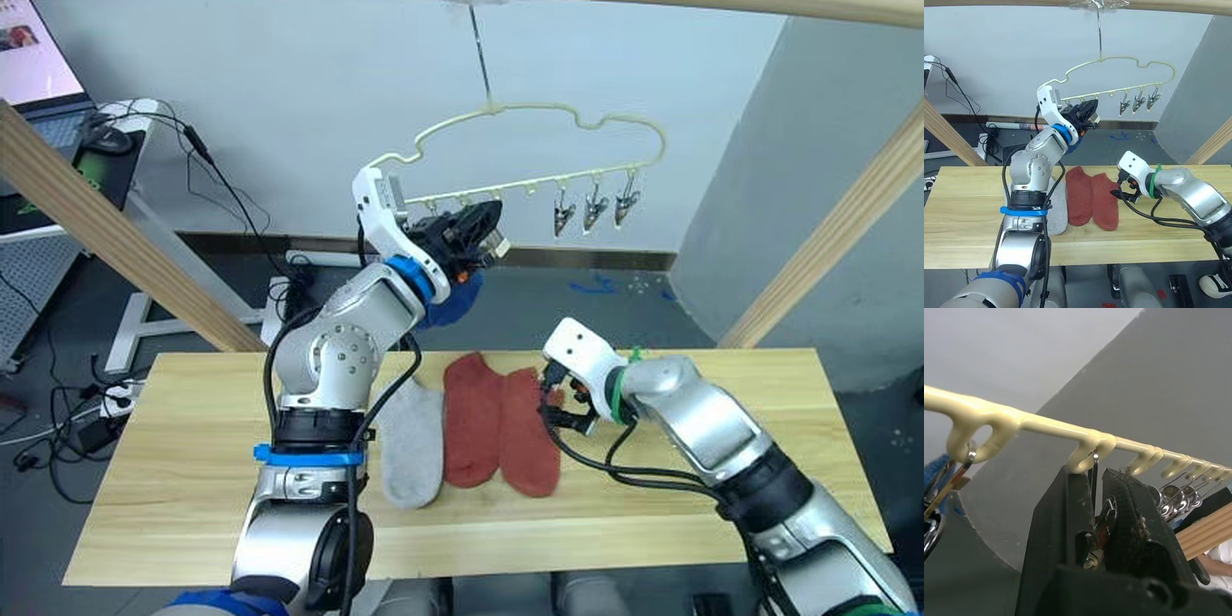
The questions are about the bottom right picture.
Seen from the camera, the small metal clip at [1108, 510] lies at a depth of 81 mm.
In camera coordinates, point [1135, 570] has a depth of 66 mm.
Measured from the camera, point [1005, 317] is 525 mm away.
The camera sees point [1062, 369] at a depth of 700 mm.
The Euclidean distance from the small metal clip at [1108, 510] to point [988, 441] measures 43 mm.
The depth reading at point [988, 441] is 75 mm.
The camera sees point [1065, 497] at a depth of 73 mm.
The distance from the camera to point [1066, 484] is 78 mm.
